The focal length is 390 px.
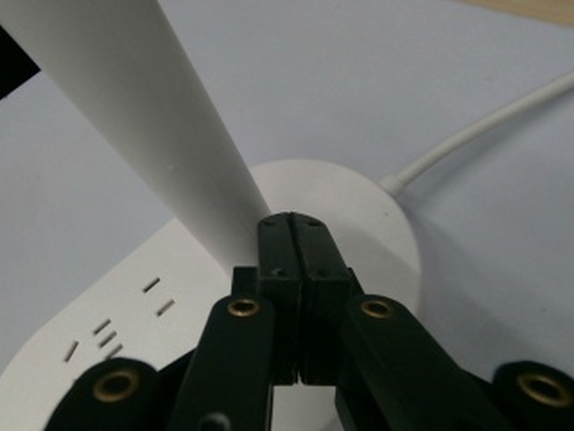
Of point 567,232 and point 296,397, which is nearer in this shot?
point 296,397

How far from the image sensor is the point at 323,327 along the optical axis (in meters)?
0.08

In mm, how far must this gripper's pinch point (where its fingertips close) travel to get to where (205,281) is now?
43

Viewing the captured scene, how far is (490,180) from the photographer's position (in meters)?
0.17

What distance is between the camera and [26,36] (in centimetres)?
5.3

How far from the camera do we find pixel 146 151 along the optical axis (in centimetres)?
7.2

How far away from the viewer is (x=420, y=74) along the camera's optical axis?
212 millimetres

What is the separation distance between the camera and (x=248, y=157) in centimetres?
21.5

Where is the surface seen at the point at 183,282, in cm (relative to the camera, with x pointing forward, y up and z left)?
(14.3, -2.5, 3.9)

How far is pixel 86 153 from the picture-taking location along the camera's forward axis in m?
0.26

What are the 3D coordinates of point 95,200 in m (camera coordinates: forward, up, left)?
(0.228, 0.009, 0.117)

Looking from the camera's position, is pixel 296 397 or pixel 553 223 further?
pixel 553 223

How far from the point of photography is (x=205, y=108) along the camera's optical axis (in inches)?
2.97

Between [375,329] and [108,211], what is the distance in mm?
197

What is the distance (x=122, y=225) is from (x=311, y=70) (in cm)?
14.4

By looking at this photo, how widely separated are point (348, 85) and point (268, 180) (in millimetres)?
96

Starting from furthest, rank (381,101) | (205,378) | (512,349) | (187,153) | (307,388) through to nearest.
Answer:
1. (381,101)
2. (512,349)
3. (307,388)
4. (187,153)
5. (205,378)

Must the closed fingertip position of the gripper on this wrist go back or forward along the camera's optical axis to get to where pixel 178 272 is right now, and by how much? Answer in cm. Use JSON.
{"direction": "forward", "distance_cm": 3.4}

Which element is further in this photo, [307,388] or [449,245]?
[449,245]

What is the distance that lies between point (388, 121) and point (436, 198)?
5.1 centimetres

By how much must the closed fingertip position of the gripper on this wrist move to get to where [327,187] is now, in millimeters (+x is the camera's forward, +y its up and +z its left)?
(37, 17, -17)

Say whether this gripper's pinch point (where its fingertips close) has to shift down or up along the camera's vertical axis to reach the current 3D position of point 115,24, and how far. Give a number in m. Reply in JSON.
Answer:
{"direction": "up", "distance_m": 0.035}

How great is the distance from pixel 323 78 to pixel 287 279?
18.5 cm

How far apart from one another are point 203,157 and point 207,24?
27.1 centimetres

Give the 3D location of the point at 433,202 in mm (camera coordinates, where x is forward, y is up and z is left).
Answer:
(171, 6, -61)

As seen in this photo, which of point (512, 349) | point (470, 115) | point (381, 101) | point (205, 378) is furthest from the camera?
point (381, 101)

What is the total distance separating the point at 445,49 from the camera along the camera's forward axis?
217 millimetres
